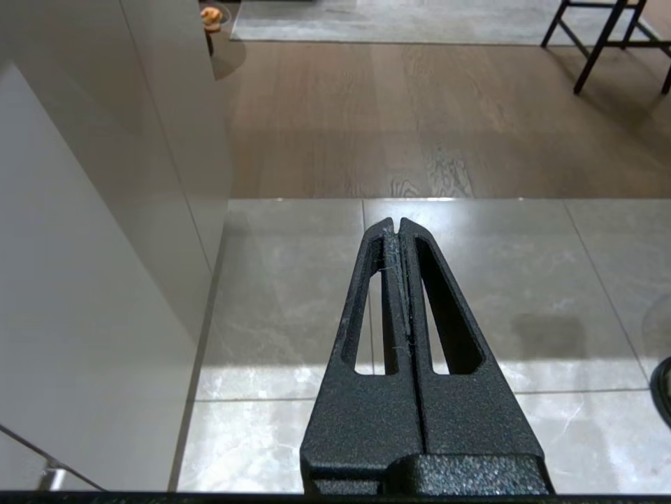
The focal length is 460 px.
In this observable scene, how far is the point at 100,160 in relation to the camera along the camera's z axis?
549mm

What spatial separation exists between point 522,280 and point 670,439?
457mm

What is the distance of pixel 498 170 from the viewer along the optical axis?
145.8 centimetres

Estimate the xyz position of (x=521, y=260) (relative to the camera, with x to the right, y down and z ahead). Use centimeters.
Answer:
(49.8, 2.4, 120.1)

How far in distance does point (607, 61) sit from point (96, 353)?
231.1cm

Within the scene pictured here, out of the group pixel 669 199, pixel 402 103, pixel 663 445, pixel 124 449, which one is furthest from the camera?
pixel 402 103

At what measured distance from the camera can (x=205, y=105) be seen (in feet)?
3.187

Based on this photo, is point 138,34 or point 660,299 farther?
point 660,299

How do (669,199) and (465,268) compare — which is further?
(669,199)

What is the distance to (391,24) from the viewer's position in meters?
2.216

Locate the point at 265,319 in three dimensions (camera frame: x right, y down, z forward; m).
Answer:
(-0.164, 0.159, 1.078)

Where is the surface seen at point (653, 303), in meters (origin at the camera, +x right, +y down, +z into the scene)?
(0.802, 0.130, 1.106)

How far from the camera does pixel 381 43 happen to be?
2.073 metres

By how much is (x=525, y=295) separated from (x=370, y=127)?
2.692 ft

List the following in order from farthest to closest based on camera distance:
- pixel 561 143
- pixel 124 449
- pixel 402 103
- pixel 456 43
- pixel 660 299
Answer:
1. pixel 456 43
2. pixel 402 103
3. pixel 561 143
4. pixel 660 299
5. pixel 124 449

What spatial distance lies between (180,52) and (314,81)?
108.4 cm

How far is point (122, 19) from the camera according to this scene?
0.600 metres

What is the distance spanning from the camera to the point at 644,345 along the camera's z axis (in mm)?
1027

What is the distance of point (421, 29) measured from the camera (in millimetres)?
2184

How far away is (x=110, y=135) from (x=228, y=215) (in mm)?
745

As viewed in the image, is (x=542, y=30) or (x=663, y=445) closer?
(x=663, y=445)

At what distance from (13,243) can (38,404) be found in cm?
15.4

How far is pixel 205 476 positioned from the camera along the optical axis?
85.3cm
